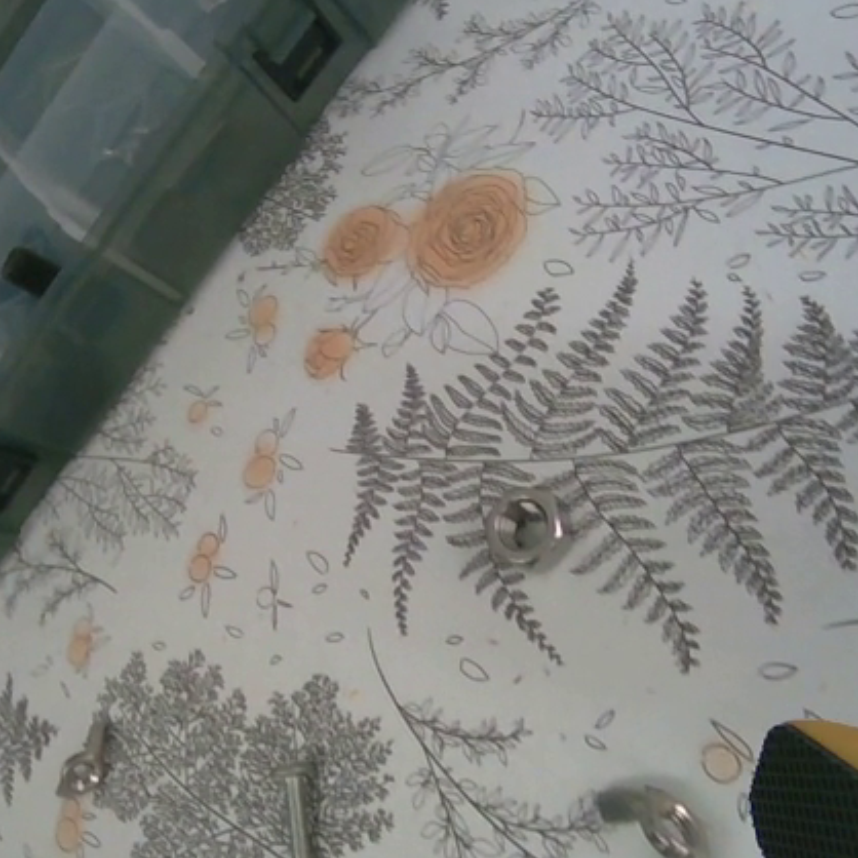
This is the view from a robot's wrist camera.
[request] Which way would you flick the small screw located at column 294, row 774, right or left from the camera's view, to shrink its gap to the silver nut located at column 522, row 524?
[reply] Right
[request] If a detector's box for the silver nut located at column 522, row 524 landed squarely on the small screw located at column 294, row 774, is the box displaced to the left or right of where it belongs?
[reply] Left
